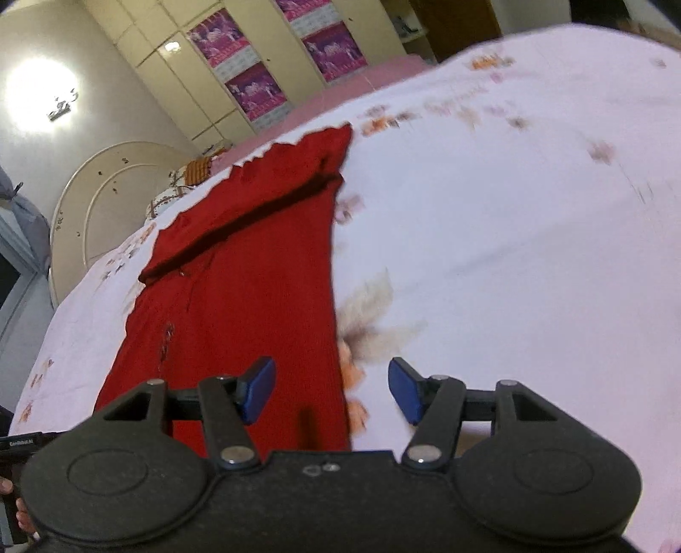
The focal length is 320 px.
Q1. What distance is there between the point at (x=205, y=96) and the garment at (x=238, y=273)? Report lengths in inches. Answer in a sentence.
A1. The point at (x=205, y=96) and the garment at (x=238, y=273) sit about 110.9 inches from each other.

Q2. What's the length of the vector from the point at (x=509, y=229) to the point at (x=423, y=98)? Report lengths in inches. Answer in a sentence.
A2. A straight line from the point at (x=509, y=229) to the point at (x=423, y=98) would be 13.1 inches long.

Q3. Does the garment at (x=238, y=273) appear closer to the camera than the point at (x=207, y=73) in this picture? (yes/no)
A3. yes

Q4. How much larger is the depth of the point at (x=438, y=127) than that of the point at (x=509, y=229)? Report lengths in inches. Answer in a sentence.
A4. The point at (x=438, y=127) is farther from the camera than the point at (x=509, y=229) by 5.4 inches.

